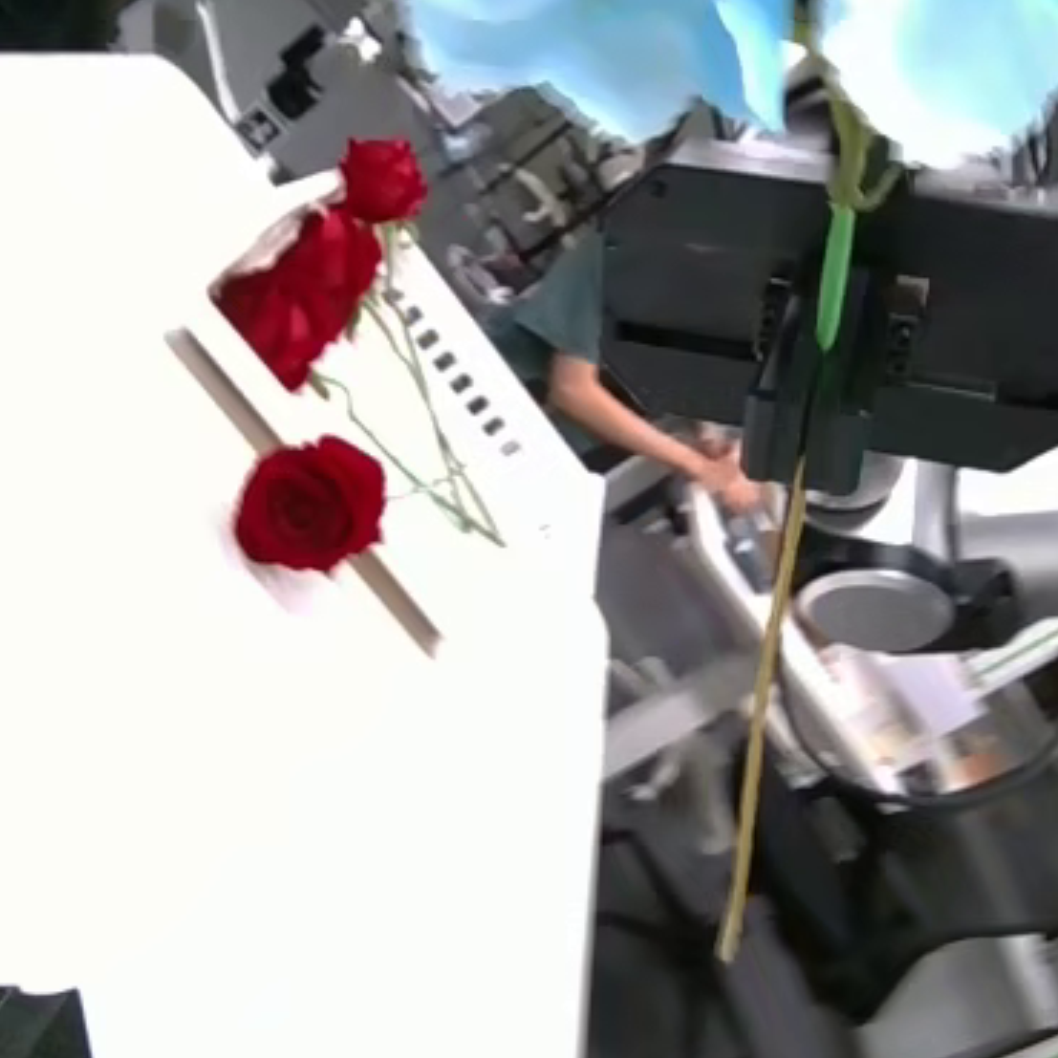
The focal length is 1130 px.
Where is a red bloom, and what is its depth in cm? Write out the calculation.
Pixel: (331, 500)
Endpoints: (245, 492), (381, 513)
Span in the image = √((381 - 245)² + (513 - 492)²) = 138 px
Actual span ≈ 8.4 cm
Depth = focal length × actual span / span in the image = 1130 × 8.4 / 138 = 68.8 cm
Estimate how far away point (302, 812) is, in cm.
61.1
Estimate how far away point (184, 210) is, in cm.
90.3
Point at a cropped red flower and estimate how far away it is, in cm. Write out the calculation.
Pixel: (322, 285)
Endpoints: (281, 253), (345, 330)
Span in the image = √((345 - 281)² + (330 - 253)²) = 100 px
Actual span ≈ 7.2 cm
Depth = focal length × actual span / span in the image = 1130 × 7.2 / 100 = 81.4 cm
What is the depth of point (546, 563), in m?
1.13
